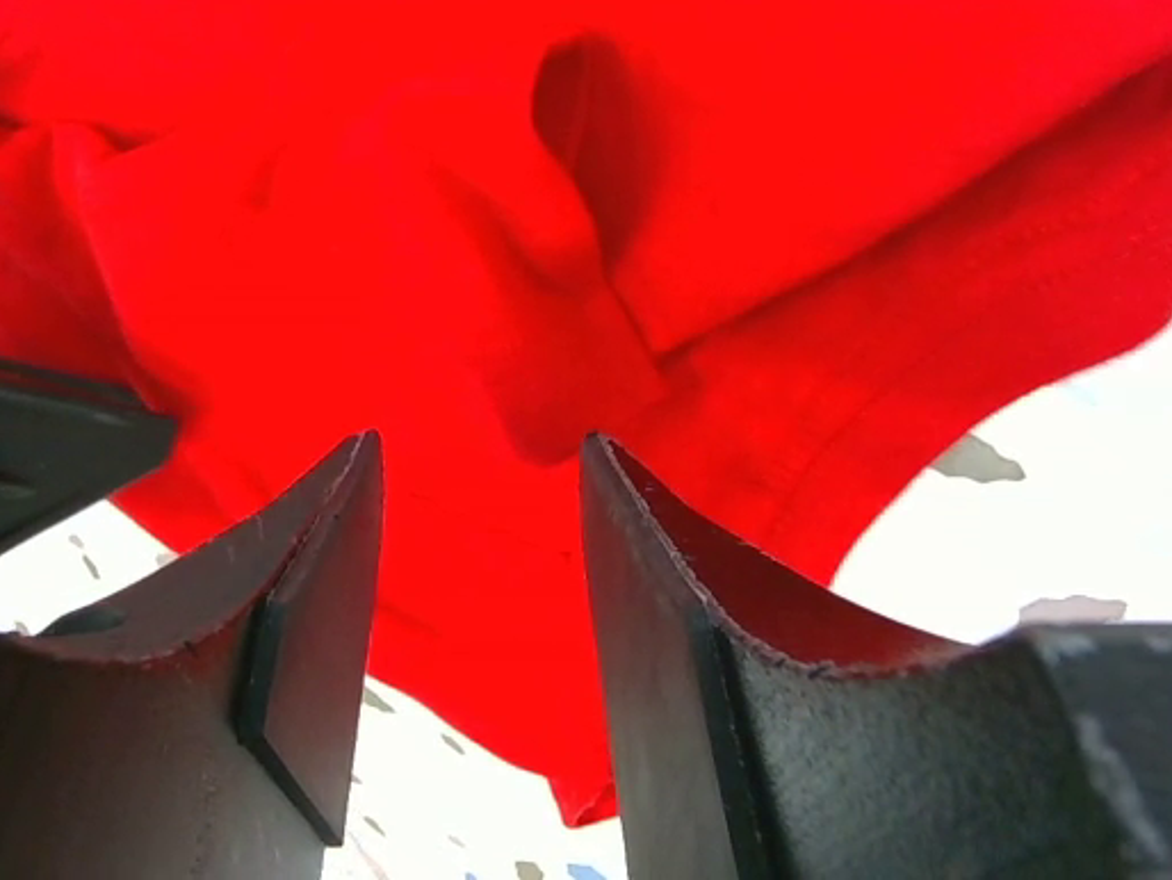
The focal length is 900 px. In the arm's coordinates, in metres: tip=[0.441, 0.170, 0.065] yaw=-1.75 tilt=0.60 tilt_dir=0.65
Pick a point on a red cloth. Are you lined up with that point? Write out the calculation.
Red cloth: pixel (735, 128)
Where the gripper would land if lowered straight down: (540, 387)
Error right in the picture ~ 0.027 m
Error up in the picture ~ 0.048 m
Picture right, in the arm's axes = (cos(yaw), sin(yaw)) = (cos(-1.75), sin(-1.75)) = (-0.178, -0.984)
Picture up, in the arm's axes = (-sin(yaw), cos(yaw)) = (0.984, -0.178)
Move = error right * picture right + error up * picture up = 0.027 * (-0.178, -0.984) + 0.048 * (0.984, -0.178) = (0.042, -0.035) m
Goal = tip + move = (0.441, 0.170) + (0.042, -0.035) = (0.483, 0.135) m
Length of the move = sqrt(0.042**2 + (-0.035)**2) = 0.055 m
Lined up (within 0.02 m)? 0.055 >= 0.02, so no
